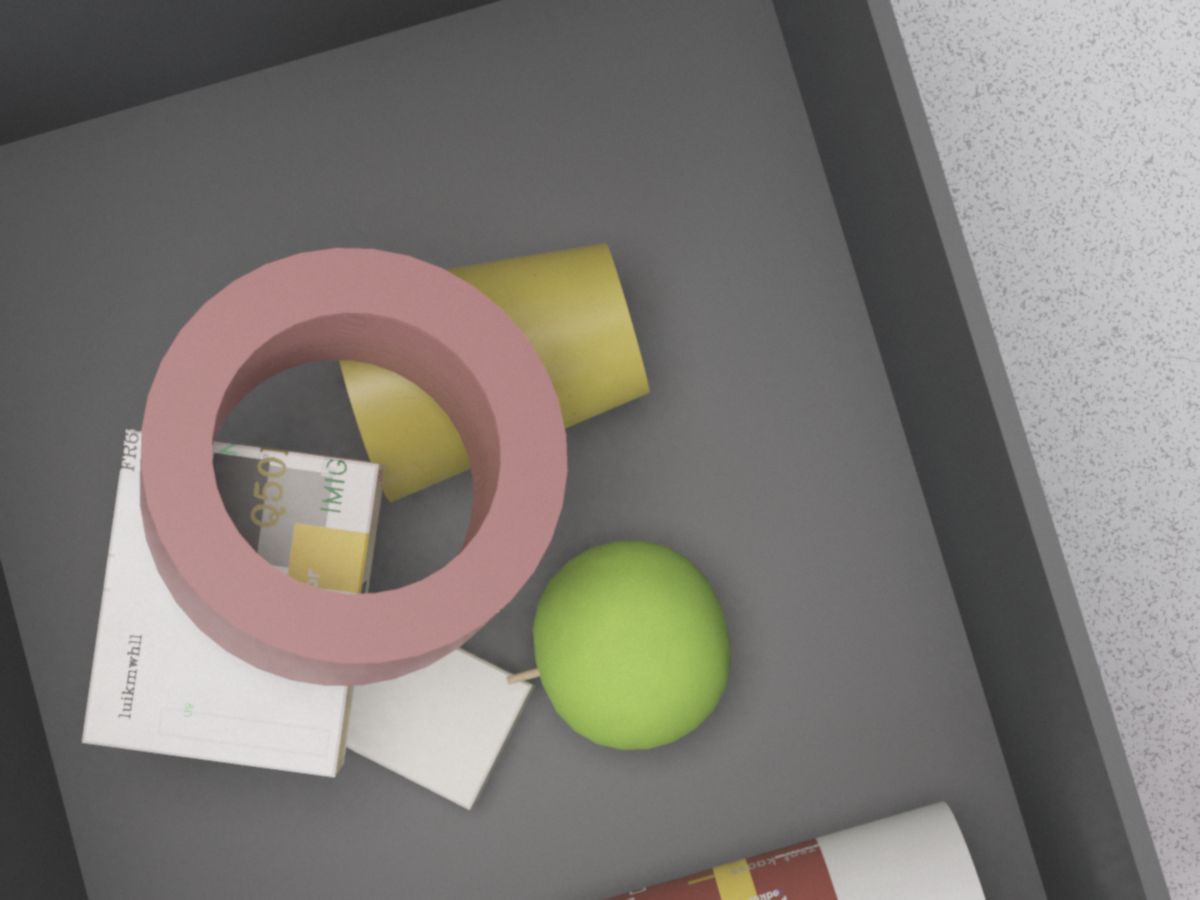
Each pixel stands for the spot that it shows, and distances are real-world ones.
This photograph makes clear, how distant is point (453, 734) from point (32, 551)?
151 mm

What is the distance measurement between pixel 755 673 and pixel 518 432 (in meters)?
0.15

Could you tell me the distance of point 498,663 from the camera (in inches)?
27.65

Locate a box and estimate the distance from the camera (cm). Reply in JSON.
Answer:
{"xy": [185, 669], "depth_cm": 62.2}

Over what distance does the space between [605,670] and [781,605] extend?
0.276ft

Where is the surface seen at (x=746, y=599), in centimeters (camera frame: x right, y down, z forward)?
(4.6, 4.7, 70.2)

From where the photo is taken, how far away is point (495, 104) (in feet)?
2.37

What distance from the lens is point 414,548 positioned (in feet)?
2.32

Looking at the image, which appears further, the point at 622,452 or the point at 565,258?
the point at 622,452

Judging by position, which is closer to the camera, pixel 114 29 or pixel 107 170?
pixel 114 29

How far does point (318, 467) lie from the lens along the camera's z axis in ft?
2.04

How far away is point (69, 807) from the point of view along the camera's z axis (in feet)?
2.30

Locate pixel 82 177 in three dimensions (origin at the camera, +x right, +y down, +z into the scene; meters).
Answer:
(-0.169, -0.089, 0.723)

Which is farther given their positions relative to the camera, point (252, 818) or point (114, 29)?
point (252, 818)

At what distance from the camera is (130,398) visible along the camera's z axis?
2.345ft

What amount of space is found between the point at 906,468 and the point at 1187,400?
0.09m

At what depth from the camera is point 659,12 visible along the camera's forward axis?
0.72 metres

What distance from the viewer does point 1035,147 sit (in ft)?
2.36
